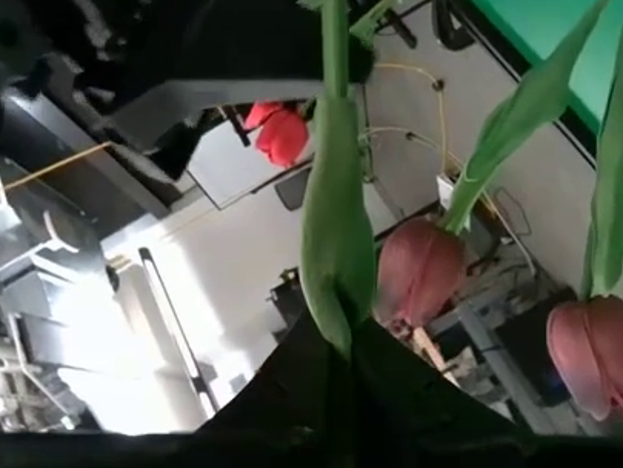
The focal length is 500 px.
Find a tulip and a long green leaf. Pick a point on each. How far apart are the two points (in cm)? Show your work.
Tulip: pixel (597, 347), depth: about 19.4 cm
Long green leaf: pixel (531, 108), depth: about 20.0 cm
Offset across the image: about 9.8 cm
Depth offset = 20.0 - 19.4 = 0.6 cm
Distance = sqrt(offset across the image^2 + depth offset^2) = sqrt(9.8^2 + 0.6^2) = 9.8 cm
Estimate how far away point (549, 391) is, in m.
2.538
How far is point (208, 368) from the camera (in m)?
4.318
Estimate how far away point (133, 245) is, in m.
4.451
